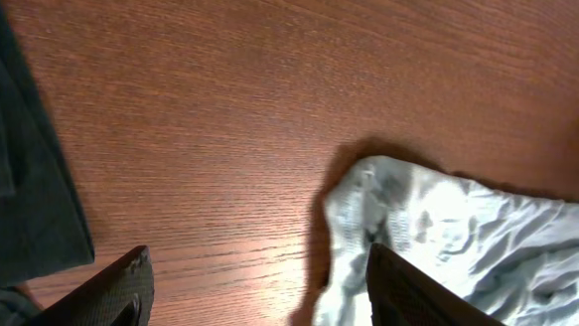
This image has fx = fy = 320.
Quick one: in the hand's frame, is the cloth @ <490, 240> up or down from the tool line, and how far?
down by 133 mm
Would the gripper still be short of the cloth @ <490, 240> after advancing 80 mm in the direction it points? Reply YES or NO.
YES
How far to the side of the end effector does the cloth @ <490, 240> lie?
right by 210 mm
